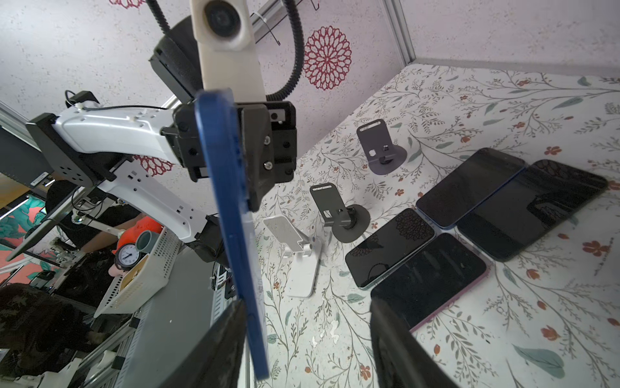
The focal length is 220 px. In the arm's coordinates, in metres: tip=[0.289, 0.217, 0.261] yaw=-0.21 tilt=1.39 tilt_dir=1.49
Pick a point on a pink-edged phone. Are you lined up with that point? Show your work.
Pink-edged phone: at (444, 270)
Where the gripper would land if it went straight down: below the picture
Gap right in the picture: about 0.064 m
Gap up in the picture: about 0.117 m
Picture right, in the arm's axes = (cos(yaw), sin(yaw)) = (cos(-0.21), sin(-0.21)) = (0.978, -0.208)
Picture up, in the arm's axes = (-sin(yaw), cos(yaw)) = (0.208, 0.978)
Move = gap right * picture right + gap up * picture up = 0.064 * (0.978, -0.208) + 0.117 * (0.208, 0.978) = (0.087, 0.101) m
Goal = tip + move = (0.289, 0.217) + (0.087, 0.101) = (0.376, 0.318) m
Length of the move = sqrt(0.087^2 + 0.101^2) = 0.133 m
Lined up (within 0.02 m)? 0.133 >= 0.02, so no
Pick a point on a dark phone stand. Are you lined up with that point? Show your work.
Dark phone stand: at (325, 198)
Where the gripper would land if it went straight down: below the picture
Gap right in the picture: about -0.061 m
Gap up in the picture: about 0.254 m
Picture right, in the arm's axes = (cos(yaw), sin(yaw)) = (cos(-0.21), sin(-0.21)) = (0.978, -0.208)
Picture up, in the arm's axes = (-sin(yaw), cos(yaw)) = (0.208, 0.978)
Move = gap right * picture right + gap up * picture up = -0.061 * (0.978, -0.208) + 0.254 * (0.208, 0.978) = (-0.007, 0.261) m
Goal = tip + move = (0.289, 0.217) + (-0.007, 0.261) = (0.282, 0.478) m
Length of the move = sqrt((-0.007)^2 + 0.261^2) = 0.261 m
Lined up (within 0.02 m)? 0.261 >= 0.02, so no
